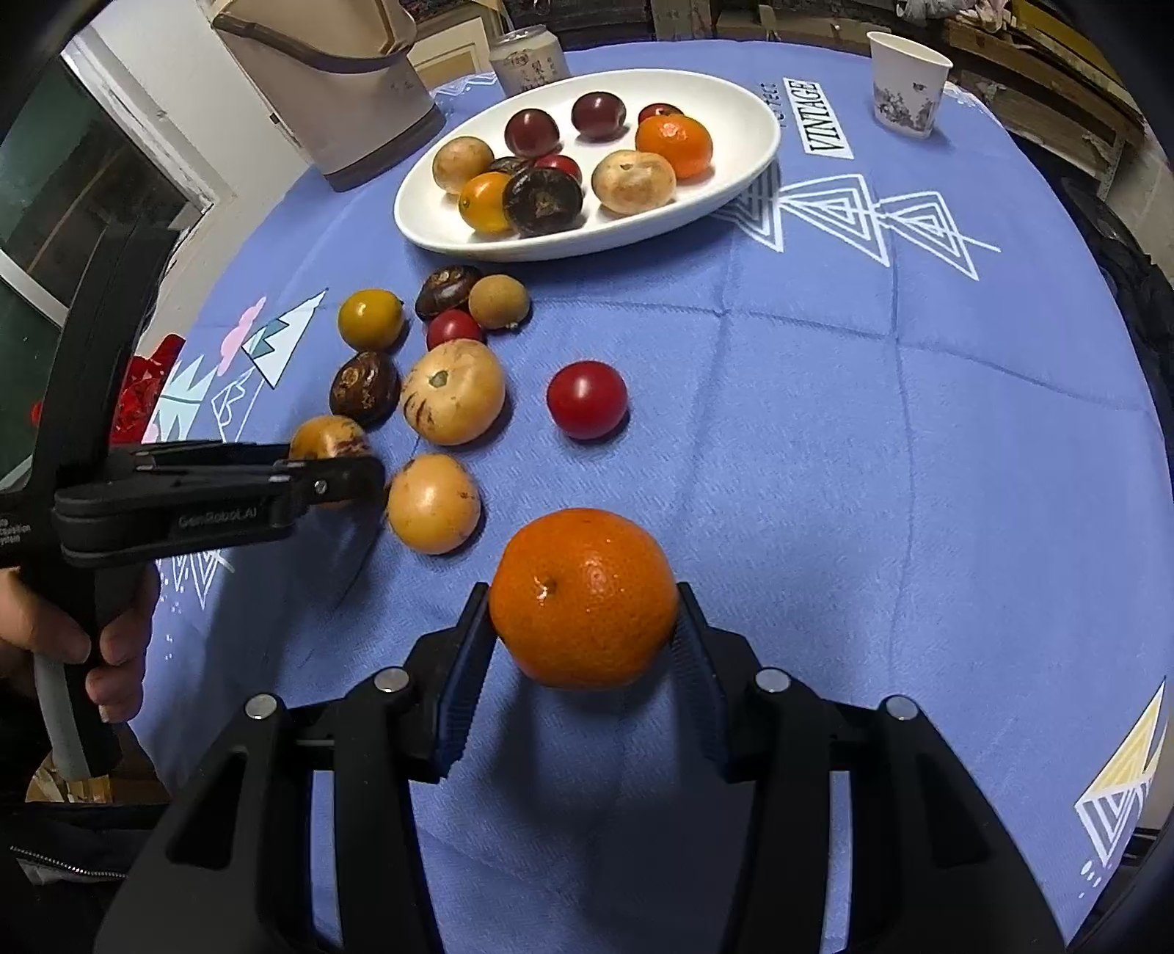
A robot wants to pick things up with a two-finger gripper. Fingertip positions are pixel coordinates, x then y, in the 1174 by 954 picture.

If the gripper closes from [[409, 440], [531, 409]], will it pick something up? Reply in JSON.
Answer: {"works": true}

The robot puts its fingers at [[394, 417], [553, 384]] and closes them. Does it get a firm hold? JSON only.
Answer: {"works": true}

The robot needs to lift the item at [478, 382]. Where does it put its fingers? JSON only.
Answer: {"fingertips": [[413, 459], [522, 353]]}

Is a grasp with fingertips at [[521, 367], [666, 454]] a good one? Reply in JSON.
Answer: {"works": false, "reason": "blocked"}

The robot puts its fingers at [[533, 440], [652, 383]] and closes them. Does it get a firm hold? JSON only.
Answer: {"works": true}

